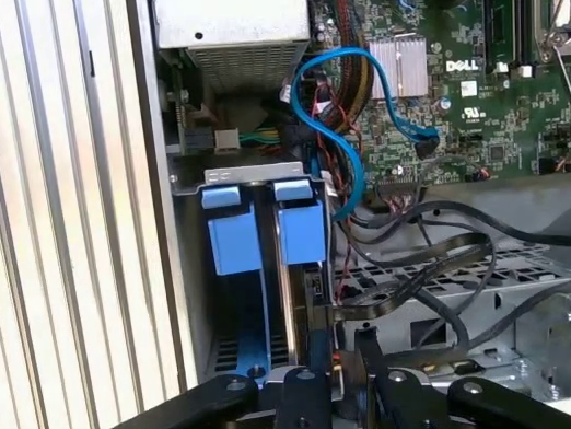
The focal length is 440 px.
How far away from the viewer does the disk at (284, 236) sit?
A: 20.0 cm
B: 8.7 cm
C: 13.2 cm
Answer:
A
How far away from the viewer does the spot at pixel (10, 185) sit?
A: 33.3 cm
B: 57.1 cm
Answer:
A
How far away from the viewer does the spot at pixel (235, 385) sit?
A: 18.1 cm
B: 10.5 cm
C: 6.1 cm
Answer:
B
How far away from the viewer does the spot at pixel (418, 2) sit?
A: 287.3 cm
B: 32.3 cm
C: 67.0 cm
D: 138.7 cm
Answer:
B
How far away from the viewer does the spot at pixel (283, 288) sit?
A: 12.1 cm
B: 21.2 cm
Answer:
B
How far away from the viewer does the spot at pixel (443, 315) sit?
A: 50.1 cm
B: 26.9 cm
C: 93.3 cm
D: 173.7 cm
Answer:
B
